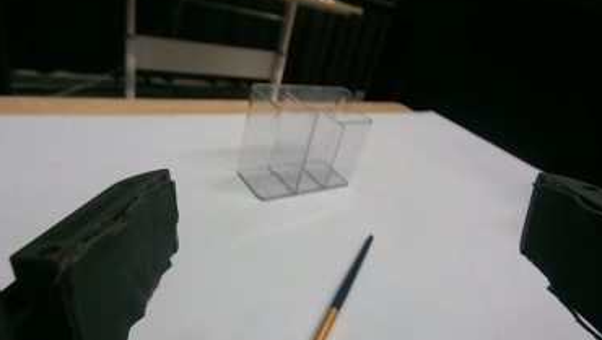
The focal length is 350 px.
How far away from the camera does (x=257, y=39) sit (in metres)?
2.19

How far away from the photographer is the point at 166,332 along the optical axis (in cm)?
22.0

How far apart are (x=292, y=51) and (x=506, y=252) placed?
232.4cm

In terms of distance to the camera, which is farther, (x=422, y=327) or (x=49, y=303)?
(x=422, y=327)

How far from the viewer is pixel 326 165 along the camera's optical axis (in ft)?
1.27

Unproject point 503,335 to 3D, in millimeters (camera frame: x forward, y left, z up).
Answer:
(281, -167, -137)

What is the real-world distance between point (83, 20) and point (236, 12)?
2.510 ft

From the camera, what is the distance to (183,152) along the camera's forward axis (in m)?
0.41

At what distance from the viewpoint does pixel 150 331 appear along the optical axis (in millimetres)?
220

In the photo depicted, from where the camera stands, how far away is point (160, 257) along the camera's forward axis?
0.272 feet

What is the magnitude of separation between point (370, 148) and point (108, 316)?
0.51 meters

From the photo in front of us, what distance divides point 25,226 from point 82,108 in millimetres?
267

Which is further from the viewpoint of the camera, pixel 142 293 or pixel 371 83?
pixel 371 83

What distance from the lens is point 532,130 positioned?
3.794ft

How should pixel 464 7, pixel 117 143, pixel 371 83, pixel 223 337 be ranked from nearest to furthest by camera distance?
pixel 223 337 < pixel 117 143 < pixel 464 7 < pixel 371 83

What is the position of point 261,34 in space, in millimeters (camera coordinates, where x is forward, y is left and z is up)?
(2181, 241, 830)

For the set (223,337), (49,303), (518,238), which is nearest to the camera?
(49,303)

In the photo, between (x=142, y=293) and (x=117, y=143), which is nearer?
(x=142, y=293)

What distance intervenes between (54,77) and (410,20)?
1799 millimetres

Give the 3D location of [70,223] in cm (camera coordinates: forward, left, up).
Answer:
(6.6, 4.2, -1.0)

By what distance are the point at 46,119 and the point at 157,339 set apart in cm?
31.4

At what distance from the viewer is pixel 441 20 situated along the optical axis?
139.6 centimetres

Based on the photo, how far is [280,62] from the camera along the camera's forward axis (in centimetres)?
193.8
